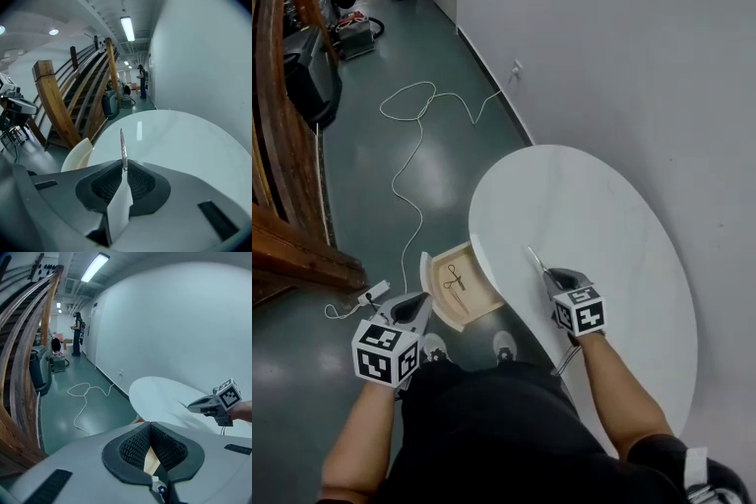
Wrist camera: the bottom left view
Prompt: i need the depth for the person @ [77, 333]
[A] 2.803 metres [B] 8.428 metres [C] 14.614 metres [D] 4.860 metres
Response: [A]

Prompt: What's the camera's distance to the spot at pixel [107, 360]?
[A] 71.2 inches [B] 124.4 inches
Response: [A]

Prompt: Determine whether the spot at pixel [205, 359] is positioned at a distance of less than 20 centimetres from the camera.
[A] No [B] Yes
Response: [A]

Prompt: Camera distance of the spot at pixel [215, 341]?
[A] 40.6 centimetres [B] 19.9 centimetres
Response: [A]

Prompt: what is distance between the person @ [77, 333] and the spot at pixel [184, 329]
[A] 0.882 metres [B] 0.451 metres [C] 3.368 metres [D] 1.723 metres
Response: [C]

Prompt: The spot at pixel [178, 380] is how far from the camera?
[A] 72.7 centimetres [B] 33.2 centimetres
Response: [A]

